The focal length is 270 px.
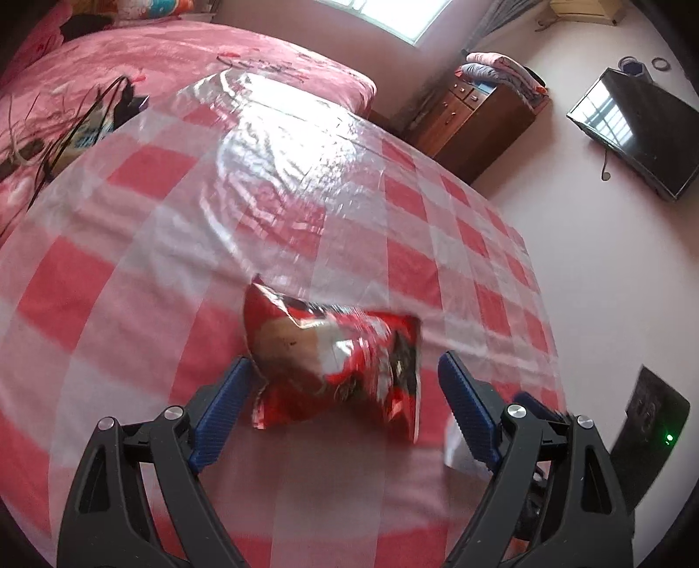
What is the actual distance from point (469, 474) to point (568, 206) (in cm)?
109.8

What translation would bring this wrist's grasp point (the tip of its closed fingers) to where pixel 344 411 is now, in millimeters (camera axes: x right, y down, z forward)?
(0, 32, 0)

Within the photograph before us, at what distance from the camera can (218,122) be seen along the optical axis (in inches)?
8.18

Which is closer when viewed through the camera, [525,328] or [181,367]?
[181,367]

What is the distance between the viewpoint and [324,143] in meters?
0.27

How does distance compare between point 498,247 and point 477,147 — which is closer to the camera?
point 498,247

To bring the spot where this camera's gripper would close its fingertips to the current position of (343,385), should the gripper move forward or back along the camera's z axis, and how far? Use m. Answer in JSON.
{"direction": "back", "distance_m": 0.024}

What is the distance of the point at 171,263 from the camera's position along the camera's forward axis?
0.12 m

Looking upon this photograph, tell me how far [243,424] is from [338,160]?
10.04 inches

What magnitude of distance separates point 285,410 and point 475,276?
24.5cm

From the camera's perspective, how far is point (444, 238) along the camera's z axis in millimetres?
280

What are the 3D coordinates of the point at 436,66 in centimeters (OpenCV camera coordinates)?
(80.2, -193.8, 167.7)

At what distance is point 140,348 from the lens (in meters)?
0.10

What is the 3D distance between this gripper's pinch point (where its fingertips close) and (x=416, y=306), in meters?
0.09

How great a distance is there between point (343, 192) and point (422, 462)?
0.730ft

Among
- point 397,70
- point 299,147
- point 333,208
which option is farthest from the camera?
point 397,70

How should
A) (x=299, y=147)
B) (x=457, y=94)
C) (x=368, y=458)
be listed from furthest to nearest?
(x=457, y=94)
(x=299, y=147)
(x=368, y=458)

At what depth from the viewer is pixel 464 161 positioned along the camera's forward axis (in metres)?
1.39

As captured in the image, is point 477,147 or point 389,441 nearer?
point 389,441

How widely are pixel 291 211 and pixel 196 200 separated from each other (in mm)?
70

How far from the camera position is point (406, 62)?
171.6 cm

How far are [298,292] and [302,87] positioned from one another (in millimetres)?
694

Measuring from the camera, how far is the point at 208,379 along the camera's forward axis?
0.352 feet

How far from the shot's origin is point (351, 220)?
0.22 meters

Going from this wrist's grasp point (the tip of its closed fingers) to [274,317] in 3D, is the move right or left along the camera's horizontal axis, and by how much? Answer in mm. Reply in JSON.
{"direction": "left", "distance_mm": 30}

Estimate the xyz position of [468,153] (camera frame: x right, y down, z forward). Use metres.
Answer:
(0.729, -0.784, 1.337)

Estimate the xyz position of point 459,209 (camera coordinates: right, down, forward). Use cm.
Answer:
(16.5, -11.1, 35.4)
